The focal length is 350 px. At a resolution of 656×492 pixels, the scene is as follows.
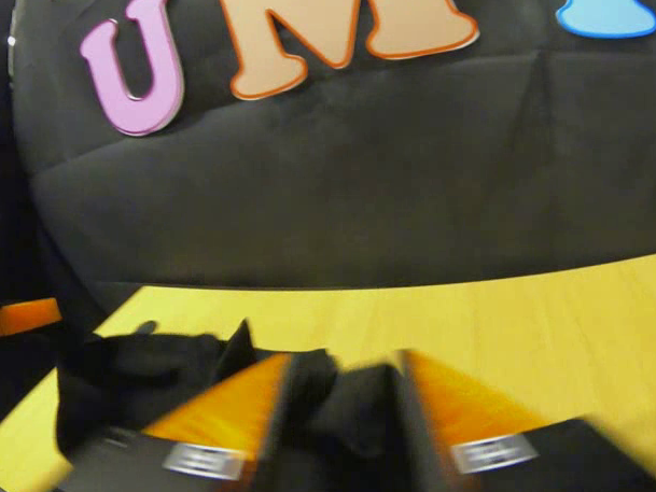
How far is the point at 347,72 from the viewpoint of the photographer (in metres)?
0.459

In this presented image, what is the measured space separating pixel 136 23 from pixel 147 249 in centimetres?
55.1

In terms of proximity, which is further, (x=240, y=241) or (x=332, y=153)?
(x=240, y=241)

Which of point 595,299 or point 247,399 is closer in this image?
point 247,399

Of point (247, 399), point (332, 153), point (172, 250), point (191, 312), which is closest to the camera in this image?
point (247, 399)

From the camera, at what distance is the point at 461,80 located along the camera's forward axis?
1.374 feet

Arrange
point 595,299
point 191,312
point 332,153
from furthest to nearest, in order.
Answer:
1. point 191,312
2. point 332,153
3. point 595,299

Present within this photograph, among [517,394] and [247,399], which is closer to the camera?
[247,399]

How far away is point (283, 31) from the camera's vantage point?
442mm

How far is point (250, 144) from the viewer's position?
557 mm

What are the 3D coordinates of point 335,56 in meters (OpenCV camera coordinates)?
(0.010, -0.311, 0.450)

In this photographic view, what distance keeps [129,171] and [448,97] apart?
617mm

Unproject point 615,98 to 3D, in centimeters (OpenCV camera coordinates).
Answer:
(41.5, -23.9, 34.4)

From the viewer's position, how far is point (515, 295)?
427 mm

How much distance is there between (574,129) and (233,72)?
1.738 feet

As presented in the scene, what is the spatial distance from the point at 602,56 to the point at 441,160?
0.324 metres

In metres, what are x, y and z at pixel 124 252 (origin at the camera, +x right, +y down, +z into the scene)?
(-0.496, 0.020, 0.768)

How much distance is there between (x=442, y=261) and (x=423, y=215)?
9.5 centimetres

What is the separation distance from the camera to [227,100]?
1.713 feet

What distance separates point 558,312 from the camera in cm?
36.9

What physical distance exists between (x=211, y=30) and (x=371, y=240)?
1.579 feet

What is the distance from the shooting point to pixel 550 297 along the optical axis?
1.301ft

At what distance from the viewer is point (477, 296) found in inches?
17.80
